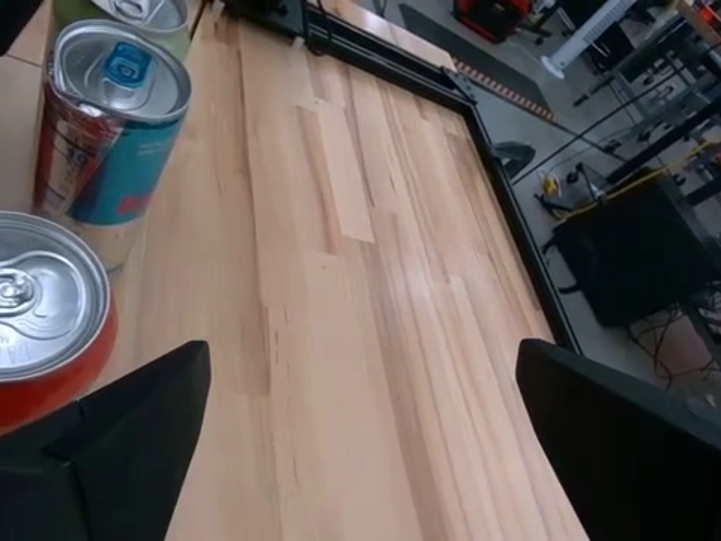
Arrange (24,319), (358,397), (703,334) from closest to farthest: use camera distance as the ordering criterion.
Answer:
(24,319), (358,397), (703,334)

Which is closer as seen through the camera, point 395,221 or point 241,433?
point 241,433

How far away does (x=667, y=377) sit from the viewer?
254.9 centimetres

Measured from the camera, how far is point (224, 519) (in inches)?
11.15

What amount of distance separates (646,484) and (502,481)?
1.319ft

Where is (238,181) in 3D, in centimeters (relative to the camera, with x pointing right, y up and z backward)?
(-11.2, 8.1, -43.7)

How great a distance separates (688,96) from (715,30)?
1.485 ft

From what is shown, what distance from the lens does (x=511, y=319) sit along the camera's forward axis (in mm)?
575

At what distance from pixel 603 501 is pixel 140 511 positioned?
0.07 m

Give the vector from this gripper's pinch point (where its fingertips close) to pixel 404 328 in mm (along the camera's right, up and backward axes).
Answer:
(39, -35, -354)

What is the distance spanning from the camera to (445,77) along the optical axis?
79.2cm

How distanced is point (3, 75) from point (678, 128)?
3.47 metres

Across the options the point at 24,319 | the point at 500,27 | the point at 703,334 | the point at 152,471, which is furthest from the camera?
the point at 500,27

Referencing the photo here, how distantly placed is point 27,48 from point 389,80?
48.9cm

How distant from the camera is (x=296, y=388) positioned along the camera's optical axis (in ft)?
1.18

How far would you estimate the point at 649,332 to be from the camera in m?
2.71

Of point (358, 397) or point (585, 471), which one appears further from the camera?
point (358, 397)

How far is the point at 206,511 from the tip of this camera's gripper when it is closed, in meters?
0.23

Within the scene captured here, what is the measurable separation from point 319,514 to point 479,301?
31.5 cm

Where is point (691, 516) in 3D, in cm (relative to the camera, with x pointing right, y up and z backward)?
(4.3, -3.2, -6.6)

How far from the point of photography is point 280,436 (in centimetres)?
33.3

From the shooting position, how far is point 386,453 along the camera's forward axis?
1.239 feet

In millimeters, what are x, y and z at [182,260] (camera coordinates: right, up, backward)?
(-135, 7, -360)

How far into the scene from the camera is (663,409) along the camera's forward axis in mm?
73

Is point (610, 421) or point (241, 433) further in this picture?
point (241, 433)

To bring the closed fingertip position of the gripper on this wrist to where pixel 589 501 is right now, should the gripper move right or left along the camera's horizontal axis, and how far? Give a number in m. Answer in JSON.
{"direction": "right", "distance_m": 0.037}

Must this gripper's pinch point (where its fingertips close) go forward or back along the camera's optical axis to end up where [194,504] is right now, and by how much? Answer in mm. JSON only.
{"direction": "forward", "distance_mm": 169}
